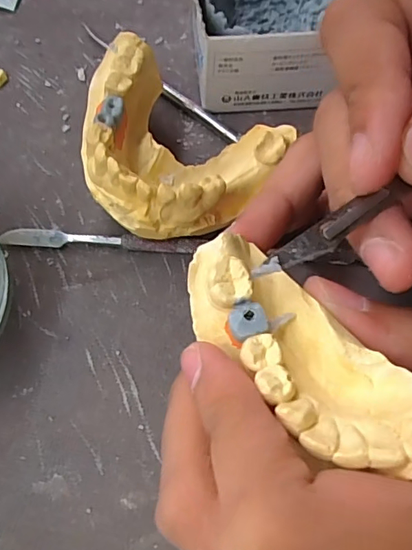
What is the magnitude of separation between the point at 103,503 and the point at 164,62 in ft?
0.56

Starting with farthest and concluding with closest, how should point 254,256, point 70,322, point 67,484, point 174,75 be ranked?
1. point 174,75
2. point 70,322
3. point 67,484
4. point 254,256

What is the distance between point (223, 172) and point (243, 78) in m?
0.04

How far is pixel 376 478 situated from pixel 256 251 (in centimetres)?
5.6

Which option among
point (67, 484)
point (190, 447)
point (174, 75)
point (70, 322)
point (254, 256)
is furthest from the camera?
point (174, 75)

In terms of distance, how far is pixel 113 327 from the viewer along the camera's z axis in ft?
0.51

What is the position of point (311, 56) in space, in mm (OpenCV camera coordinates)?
(36, -76, 171)

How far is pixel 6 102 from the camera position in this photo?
0.634 ft

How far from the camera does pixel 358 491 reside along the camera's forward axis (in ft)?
0.24

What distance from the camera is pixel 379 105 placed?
0.10m

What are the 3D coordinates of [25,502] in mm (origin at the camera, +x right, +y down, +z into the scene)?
(-52, 65, 131)

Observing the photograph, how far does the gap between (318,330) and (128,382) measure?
0.231 ft

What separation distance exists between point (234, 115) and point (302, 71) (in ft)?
0.10

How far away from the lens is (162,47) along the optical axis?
0.681 ft

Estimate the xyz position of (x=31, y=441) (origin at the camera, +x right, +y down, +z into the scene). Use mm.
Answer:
(-53, 51, 140)

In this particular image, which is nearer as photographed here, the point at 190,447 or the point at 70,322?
the point at 190,447

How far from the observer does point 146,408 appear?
146 mm

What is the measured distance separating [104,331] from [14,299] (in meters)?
0.03

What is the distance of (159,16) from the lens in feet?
0.70

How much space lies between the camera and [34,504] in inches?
5.16

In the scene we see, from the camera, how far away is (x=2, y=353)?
0.494 ft

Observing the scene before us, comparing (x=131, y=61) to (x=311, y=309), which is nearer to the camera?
(x=311, y=309)

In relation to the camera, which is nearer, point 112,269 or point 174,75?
point 112,269
